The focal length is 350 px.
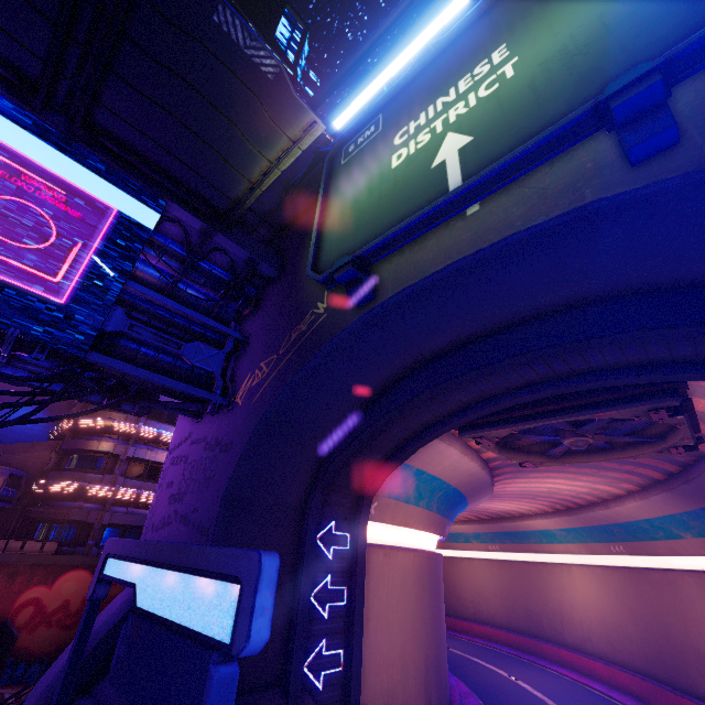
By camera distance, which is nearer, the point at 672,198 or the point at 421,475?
the point at 672,198

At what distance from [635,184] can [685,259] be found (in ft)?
5.95

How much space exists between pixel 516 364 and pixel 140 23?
1004 cm

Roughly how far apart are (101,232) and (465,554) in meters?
50.0

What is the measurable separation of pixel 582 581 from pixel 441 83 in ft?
125

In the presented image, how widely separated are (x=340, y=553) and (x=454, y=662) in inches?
1131

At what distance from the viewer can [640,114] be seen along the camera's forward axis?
447 cm

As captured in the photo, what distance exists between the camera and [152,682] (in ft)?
13.1

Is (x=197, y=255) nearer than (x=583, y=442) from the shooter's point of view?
Yes

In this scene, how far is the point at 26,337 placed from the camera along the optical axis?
23.8 ft

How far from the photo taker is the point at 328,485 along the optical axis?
410 inches

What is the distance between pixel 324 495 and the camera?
10.4 meters

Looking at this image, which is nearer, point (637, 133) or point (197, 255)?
point (637, 133)

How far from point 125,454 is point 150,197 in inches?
987

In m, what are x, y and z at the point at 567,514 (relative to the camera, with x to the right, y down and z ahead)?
(17.21, 12.99, 28.17)

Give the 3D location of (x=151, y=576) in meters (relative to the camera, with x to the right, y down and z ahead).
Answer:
(-2.94, 3.27, 5.15)

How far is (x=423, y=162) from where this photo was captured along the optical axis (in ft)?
23.6

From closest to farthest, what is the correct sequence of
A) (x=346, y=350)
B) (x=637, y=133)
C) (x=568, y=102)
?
(x=637, y=133) < (x=568, y=102) < (x=346, y=350)

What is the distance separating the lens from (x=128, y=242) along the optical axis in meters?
8.49

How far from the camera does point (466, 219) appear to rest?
6.59 meters

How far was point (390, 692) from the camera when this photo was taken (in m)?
11.6

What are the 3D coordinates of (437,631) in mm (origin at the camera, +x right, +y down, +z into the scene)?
(3901, 12762, 16109)

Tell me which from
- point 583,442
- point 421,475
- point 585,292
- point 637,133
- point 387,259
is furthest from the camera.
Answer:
point 421,475
